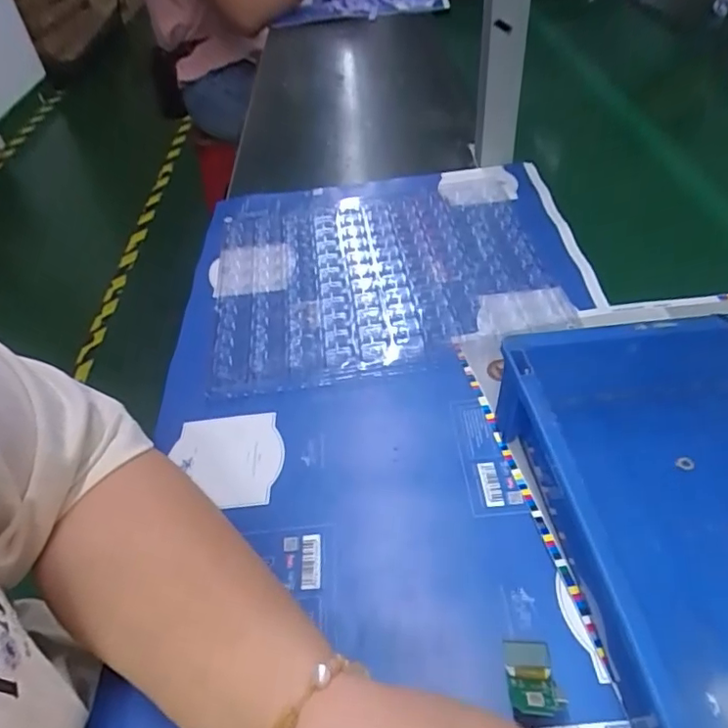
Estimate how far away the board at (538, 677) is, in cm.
27.5
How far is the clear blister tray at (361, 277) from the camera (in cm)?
52.1
